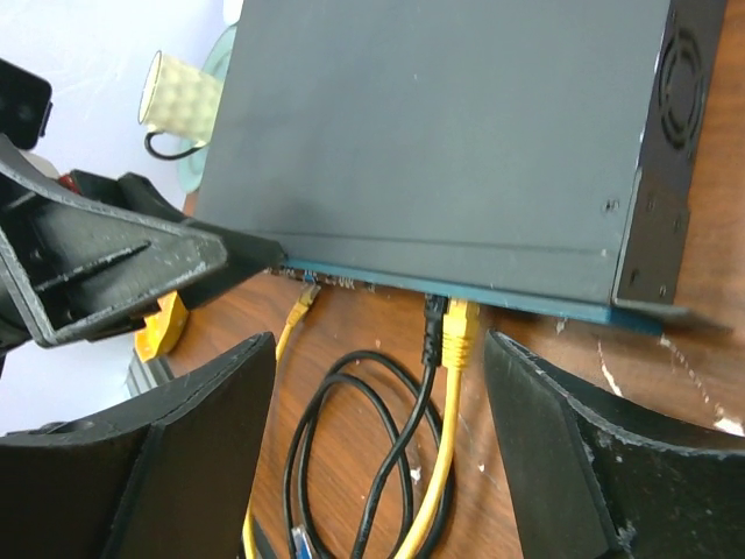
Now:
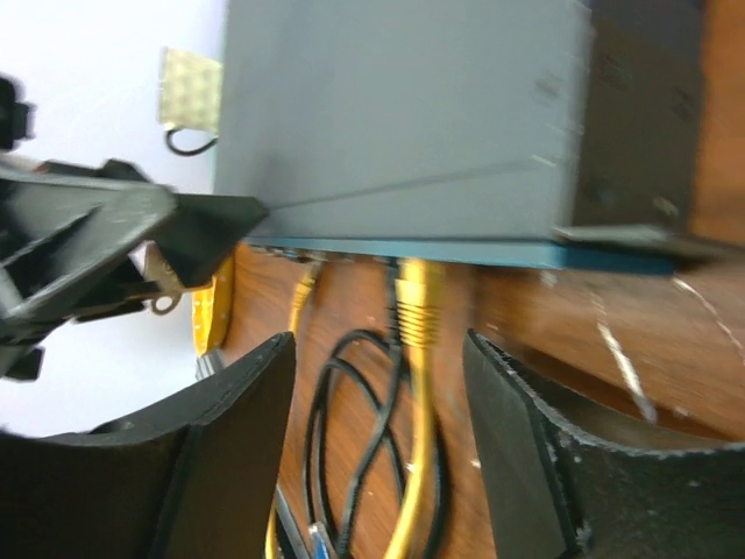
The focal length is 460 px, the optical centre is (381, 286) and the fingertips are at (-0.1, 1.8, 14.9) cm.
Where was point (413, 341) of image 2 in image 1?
[450, 364]
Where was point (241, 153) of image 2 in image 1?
[244, 178]
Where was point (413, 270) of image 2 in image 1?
[457, 308]
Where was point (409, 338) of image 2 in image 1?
[446, 361]
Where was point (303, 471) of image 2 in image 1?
[283, 477]
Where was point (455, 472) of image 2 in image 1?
[460, 475]
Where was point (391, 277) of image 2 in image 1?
[430, 311]
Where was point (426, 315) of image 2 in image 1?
[464, 344]
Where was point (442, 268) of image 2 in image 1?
[477, 308]
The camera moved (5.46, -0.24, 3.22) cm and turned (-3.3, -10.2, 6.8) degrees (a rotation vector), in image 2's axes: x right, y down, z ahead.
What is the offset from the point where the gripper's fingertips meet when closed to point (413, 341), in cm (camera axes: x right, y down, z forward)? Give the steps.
In image 1: (450, 364)
Lens distortion: small
Corrected for the turn = (450, 364) rotated by (3.3, 10.2, -6.8) degrees = (544, 326)
Parallax in x = 544 - 413 = 131 px
Pixels from centre = 544 - 381 = 163 px
Depth = (focal length × move right - pixels from centre × move ahead) / parallax = (460 × 5.46 - 163 × 3.22) / 131 = (2511.6 - 524.86) / 131 = 1986.74 / 131 = 15.2 cm
Right of the camera = (x - centre x) × depth / focal length = (413 - 381) × 15.2 / 460 = 1.1 cm
Down from the camera = (y - centre y) × depth / focal length = (341 - 286) × 15.2 / 460 = 1.8 cm
Offset = (right, down, depth) - fingertips = (1.1, 1.8, 15.2) - (-0.1, 1.8, 14.9) = (1.2, 0.0, 0.3) cm
If I closed now, would that point be between the fingertips? yes
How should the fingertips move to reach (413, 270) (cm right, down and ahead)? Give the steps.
In image 1: (457, 308)
Lens distortion: small
Corrected for the turn = (457, 308) rotated by (3.3, 10.2, -6.8) degrees = (545, 267)
Parallax in x = 545 - 413 = 132 px
Pixels from centre = 545 - 381 = 164 px
Depth = (focal length × move right - pixels from centre × move ahead) / parallax = (460 × 5.46 - 164 × 3.22) / 132 = (2511.6 - 528.08) / 132 = 1983.52 / 132 = 15.0 cm
Right of the camera = (x - centre x) × depth / focal length = (413 - 381) × 15.0 / 460 = 1.0 cm
Down from the camera = (y - centre y) × depth / focal length = (270 - 286) × 15.0 / 460 = -0.5 cm
Offset = (right, down, depth) - fingertips = (1.0, -0.5, 15.0) - (-0.1, 1.8, 14.9) = (1.1, -2.3, 0.1) cm
If I closed now, would that point be between the fingertips? no
